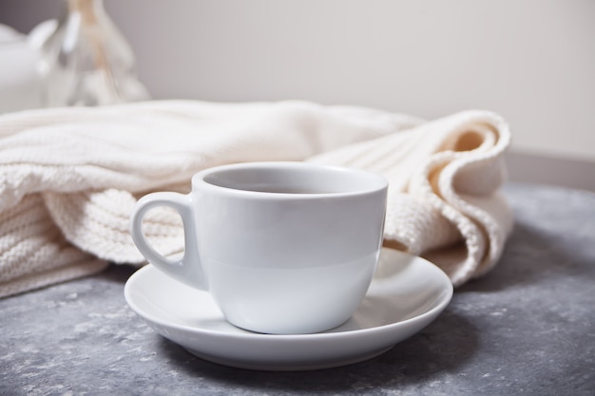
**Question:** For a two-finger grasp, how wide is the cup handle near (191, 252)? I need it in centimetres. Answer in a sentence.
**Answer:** Edge to edge, the cup handle near (191, 252) spans 2.8 cm.

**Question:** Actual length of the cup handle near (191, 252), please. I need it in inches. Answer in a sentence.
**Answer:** Based on the photo, the length of the cup handle near (191, 252) is estimated at 1.9 in.

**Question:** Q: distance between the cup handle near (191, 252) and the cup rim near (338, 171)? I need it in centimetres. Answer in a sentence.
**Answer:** The direct distance between the cup handle near (191, 252) and the cup rim near (338, 171) works out to 7.9 cm.

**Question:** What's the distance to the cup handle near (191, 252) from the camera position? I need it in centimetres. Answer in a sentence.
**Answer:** The cup handle near (191, 252) appears at a camera distance of 47.2 cm.

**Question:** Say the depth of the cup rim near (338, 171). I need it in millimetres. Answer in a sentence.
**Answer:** The cup rim near (338, 171) sits 483 mm from the camera.

